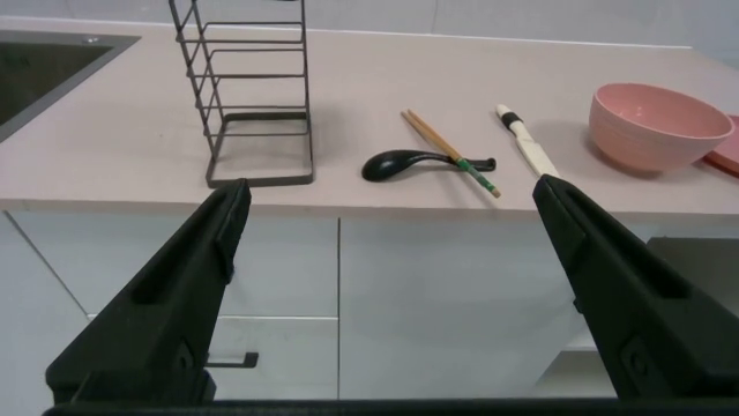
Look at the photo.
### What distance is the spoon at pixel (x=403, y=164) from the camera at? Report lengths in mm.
431 mm.

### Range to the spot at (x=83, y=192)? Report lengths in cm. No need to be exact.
39 cm.

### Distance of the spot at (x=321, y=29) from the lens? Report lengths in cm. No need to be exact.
83 cm.

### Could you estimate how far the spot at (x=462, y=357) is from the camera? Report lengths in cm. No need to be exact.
66 cm.

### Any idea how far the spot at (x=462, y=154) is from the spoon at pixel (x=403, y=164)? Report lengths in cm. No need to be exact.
10 cm.

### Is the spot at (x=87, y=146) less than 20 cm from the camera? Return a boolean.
False

